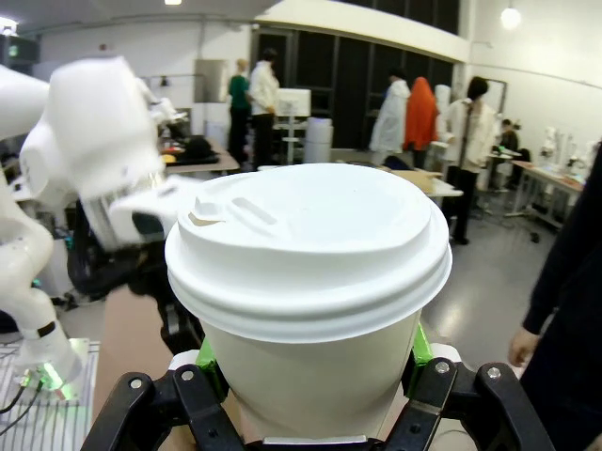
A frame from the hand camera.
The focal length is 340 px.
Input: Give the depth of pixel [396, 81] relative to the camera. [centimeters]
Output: 341.3 cm.
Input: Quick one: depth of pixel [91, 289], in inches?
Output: 9.7 in.
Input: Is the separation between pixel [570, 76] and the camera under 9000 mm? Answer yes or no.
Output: Yes.
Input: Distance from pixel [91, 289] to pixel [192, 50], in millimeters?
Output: 6444 mm.
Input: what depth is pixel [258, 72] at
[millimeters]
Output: 4017 mm.
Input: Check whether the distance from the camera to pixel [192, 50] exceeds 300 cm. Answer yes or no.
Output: Yes.
